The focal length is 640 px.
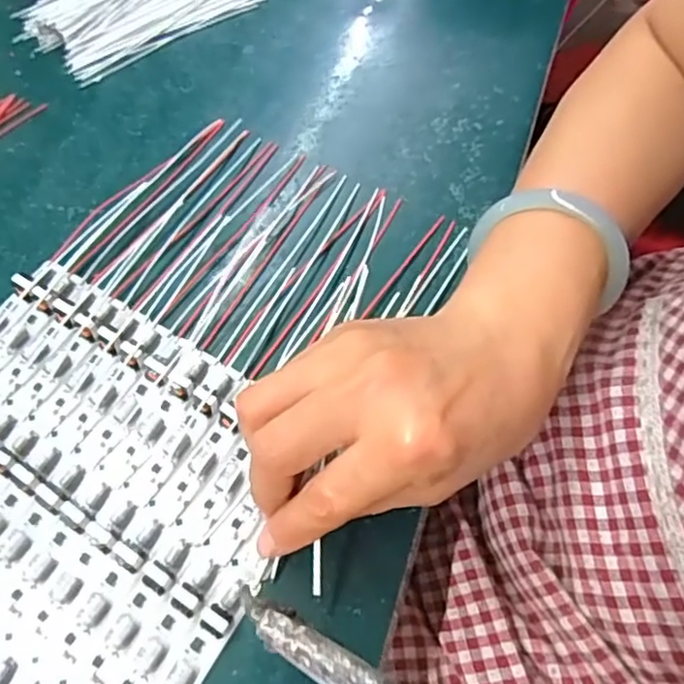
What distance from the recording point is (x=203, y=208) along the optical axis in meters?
0.37

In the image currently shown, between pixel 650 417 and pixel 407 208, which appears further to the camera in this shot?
pixel 407 208

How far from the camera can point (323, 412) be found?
227 mm

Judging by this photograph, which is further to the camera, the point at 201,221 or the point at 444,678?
the point at 201,221

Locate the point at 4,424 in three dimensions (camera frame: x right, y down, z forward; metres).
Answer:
(-0.161, 0.040, 0.289)

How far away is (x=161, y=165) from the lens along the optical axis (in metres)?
0.38

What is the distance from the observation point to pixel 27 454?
286mm

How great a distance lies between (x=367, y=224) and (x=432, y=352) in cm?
14.7

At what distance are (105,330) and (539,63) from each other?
1.099 ft

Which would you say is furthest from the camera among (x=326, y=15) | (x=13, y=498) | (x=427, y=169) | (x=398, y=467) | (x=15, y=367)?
(x=326, y=15)

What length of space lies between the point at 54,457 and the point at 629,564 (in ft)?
0.87

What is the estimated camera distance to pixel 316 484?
0.24 metres

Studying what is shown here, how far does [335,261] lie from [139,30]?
24.3 centimetres

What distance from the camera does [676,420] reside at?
312mm

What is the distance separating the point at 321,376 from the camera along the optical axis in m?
0.24

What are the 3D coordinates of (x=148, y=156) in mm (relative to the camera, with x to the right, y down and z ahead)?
(-121, -117, 388)

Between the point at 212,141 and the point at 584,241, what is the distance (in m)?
0.22

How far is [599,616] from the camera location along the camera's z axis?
0.32 m

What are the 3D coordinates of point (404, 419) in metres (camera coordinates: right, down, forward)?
(0.019, 0.025, 0.215)

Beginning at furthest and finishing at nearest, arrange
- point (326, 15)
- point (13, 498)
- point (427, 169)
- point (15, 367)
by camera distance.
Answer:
point (326, 15), point (427, 169), point (15, 367), point (13, 498)

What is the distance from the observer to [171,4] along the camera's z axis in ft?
1.50

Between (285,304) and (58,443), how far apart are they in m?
0.13
